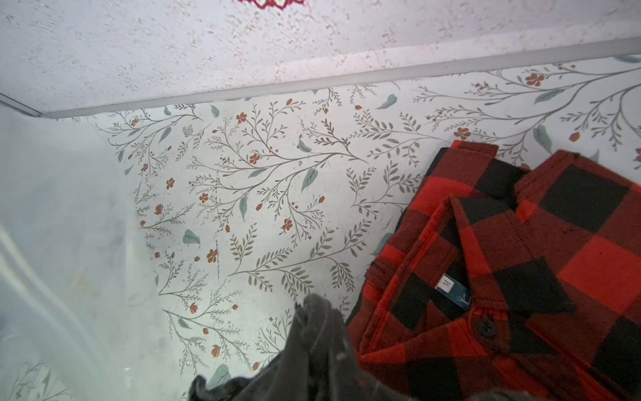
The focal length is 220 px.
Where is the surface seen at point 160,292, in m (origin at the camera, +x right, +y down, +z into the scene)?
(-0.211, 0.120, 0.299)

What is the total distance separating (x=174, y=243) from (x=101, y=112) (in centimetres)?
36.8

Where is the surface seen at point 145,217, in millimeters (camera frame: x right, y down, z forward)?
(-267, 30, 346)

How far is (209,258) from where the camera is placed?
293 millimetres

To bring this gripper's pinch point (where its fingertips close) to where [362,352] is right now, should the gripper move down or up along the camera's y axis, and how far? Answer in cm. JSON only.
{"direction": "down", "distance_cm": 4.2}

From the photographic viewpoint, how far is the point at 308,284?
24.9 cm

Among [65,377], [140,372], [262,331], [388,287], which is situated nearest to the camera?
[388,287]

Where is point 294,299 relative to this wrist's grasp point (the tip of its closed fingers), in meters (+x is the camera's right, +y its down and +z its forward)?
(-0.026, 0.056, 0.154)

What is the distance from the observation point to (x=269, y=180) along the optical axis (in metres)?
0.302

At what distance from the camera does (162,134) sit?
390 millimetres

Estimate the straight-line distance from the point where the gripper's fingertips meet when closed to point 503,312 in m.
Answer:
0.141

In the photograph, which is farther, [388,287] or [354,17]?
[354,17]

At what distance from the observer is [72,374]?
30.0 cm

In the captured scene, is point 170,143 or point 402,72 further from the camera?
point 170,143

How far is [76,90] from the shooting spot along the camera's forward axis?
0.471 m

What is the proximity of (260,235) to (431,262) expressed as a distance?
19.4 cm

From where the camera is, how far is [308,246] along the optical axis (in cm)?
26.1

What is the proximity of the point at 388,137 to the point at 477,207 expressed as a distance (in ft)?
0.406

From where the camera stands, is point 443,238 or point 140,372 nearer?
point 443,238

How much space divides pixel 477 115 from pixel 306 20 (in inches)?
9.20

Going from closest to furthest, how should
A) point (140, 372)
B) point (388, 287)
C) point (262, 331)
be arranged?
point (388, 287) < point (262, 331) < point (140, 372)

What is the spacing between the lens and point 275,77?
0.353 meters

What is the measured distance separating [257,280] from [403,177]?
0.667 ft

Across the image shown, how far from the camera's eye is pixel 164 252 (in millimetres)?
316

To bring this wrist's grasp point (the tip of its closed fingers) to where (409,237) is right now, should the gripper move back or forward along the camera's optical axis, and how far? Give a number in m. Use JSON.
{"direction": "forward", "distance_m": 0.097}

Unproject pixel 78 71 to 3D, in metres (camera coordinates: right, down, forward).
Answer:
(-0.449, -0.218, 0.419)

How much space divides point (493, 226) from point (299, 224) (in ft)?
0.618
